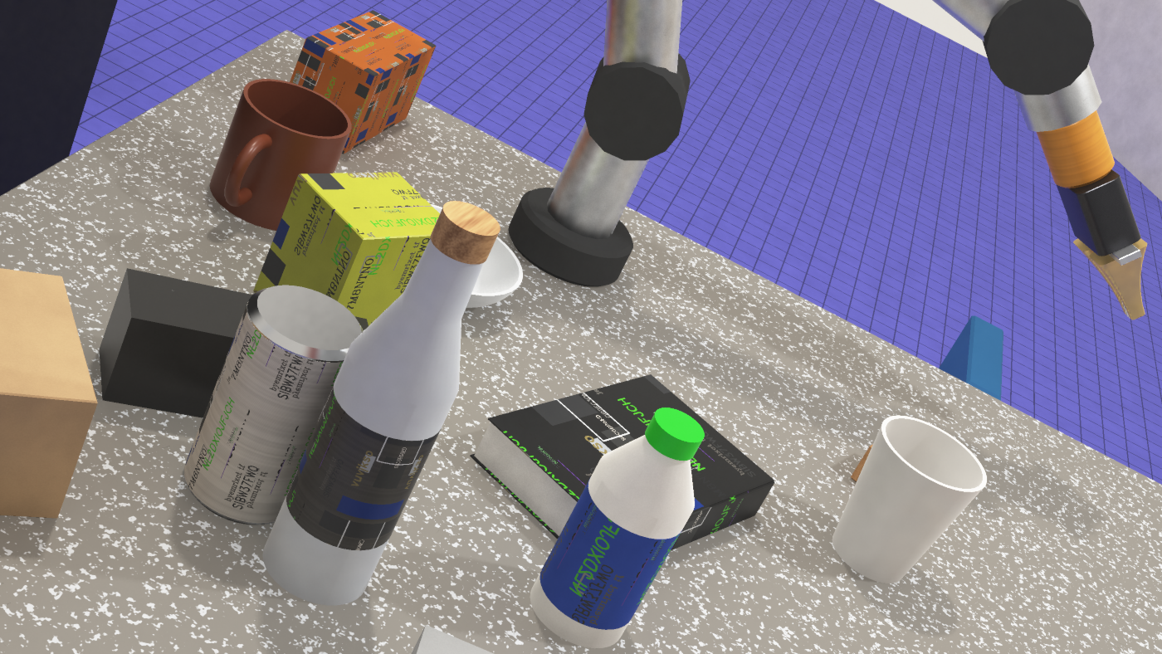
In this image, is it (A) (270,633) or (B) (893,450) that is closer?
(A) (270,633)

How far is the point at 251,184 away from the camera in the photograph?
3.937 ft

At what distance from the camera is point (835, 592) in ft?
3.703

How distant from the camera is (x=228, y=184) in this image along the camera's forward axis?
1163 mm

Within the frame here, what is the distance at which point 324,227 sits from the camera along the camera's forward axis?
1082 mm

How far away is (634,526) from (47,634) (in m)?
0.310

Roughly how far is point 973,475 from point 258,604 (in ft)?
1.692

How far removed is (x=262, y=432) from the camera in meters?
0.898

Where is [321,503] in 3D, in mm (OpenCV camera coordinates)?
(-134, 91, 876)

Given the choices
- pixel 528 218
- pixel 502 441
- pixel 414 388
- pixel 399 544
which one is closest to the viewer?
pixel 414 388

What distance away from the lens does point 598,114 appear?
1283mm

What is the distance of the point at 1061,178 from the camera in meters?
1.288

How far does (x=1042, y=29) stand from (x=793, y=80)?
10.186 ft

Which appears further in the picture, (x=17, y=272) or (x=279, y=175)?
(x=279, y=175)

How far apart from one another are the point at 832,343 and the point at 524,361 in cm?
35.7

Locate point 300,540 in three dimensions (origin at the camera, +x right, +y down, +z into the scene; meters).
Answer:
(-0.147, 0.112, 0.889)

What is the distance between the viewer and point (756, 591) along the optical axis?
1.090 metres
